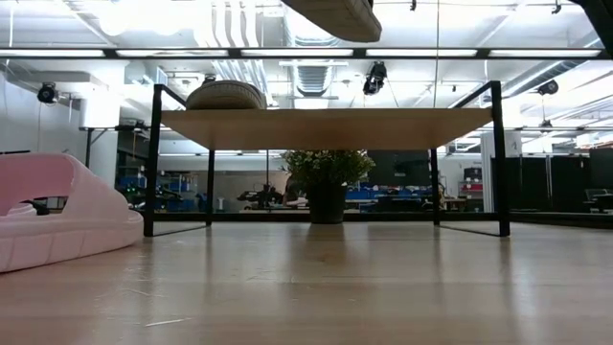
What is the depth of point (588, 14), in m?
0.43
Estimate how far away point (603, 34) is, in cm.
41.8
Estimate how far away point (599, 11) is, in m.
0.41
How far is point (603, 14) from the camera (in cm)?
40.6
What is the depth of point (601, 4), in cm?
40.3
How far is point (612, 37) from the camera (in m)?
0.41
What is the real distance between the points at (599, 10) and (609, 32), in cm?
3.2
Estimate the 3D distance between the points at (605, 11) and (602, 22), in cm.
1.6
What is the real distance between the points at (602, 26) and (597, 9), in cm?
2.4
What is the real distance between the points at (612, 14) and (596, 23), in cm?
3.0
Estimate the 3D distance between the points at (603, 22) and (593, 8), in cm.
2.5
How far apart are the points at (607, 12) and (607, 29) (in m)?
0.02
